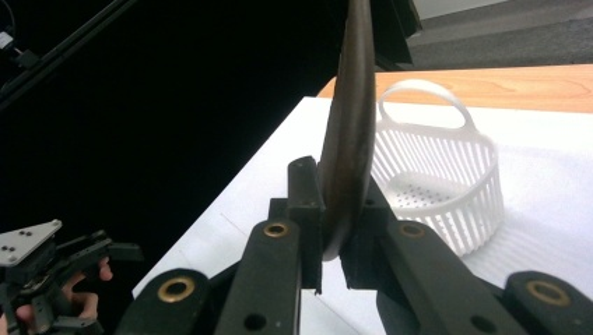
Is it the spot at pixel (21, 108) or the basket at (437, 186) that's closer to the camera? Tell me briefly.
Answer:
Pretty sure it's the basket at (437, 186).
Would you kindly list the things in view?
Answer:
White basket, long dark object, black gripper, table with a white covering, another gripper-like device, part of a hand
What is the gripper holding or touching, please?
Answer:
A long, dark, smooth object
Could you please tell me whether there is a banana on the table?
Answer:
No, there is no banana on the table.
